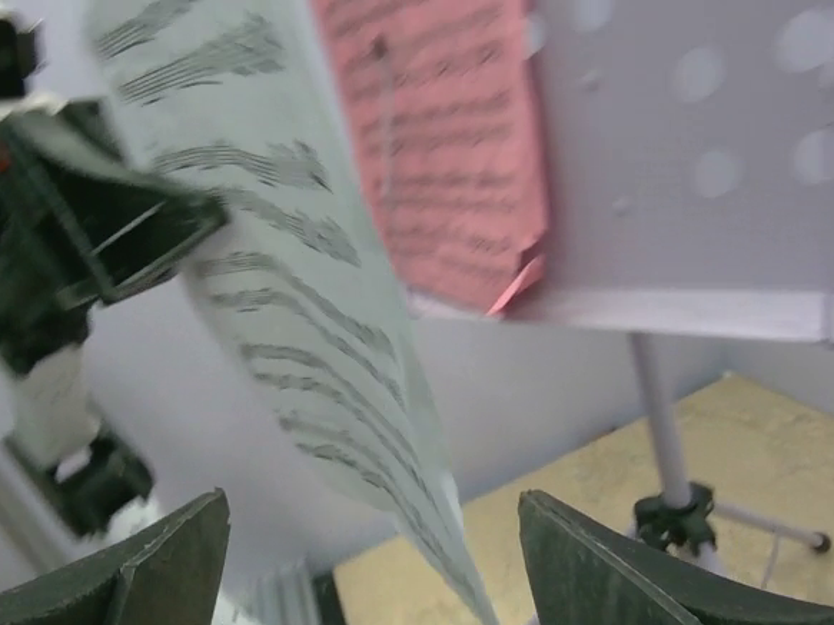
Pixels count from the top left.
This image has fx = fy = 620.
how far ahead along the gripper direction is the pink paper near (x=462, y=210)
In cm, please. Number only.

27.9

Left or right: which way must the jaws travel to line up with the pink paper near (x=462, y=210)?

right

